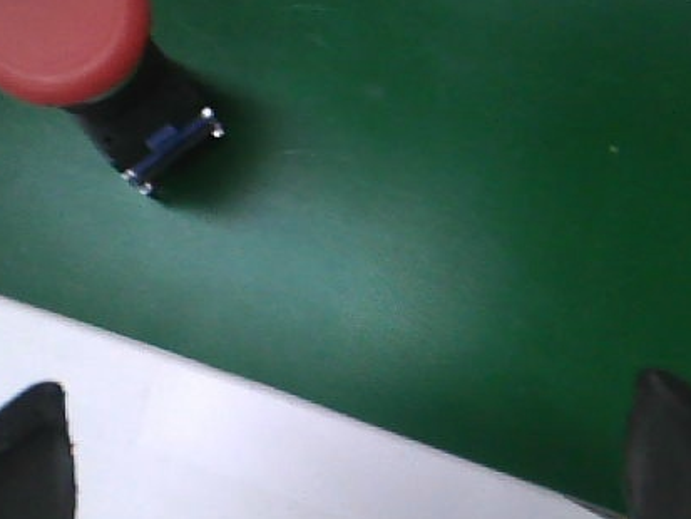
Query: At what distance from the camera does the spot at x=121, y=477 appear?
A: 29.4 centimetres
B: 64.2 centimetres
C: 13.5 centimetres
D: 140.1 centimetres
Result: A
Query: From where this photo was taken, how far away is the spot at x=295, y=472?
A: 89.2 centimetres
B: 51.1 centimetres
C: 29.3 centimetres
Result: C
Query: Can you estimate how far the spot at x=295, y=472 is from the spot at x=121, y=477?
A: 25.0 centimetres
B: 12.4 centimetres
C: 6.1 centimetres
D: 3.0 centimetres
Result: C
